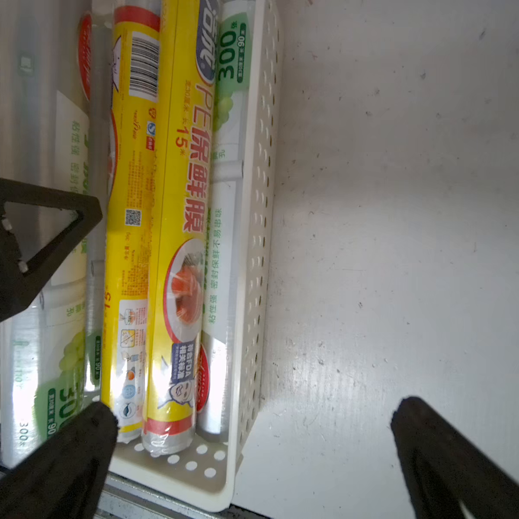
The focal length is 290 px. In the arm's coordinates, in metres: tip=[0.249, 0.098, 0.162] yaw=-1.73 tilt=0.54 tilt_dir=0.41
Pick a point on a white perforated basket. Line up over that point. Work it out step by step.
White perforated basket: at (194, 474)
Where the gripper would land: (308, 319)
Error right in the picture ~ -0.070 m
Error up in the picture ~ -0.093 m
Picture right, in the arm's axes = (cos(yaw), sin(yaw)) = (cos(-1.73), sin(-1.73)) = (-0.159, -0.987)
Picture up, in the arm's axes = (-sin(yaw), cos(yaw)) = (0.987, -0.159)
Move = error right * picture right + error up * picture up = -0.070 * (-0.159, -0.987) + (-0.093) * (0.987, -0.159) = (-0.081, 0.084) m
Goal = tip + move = (0.249, 0.098) + (-0.081, 0.084) = (0.168, 0.182) m
Distance to move = sqrt((-0.081)**2 + 0.084**2) = 0.117 m
Lined up already (within 0.02 m)? 0.117 >= 0.02, so no
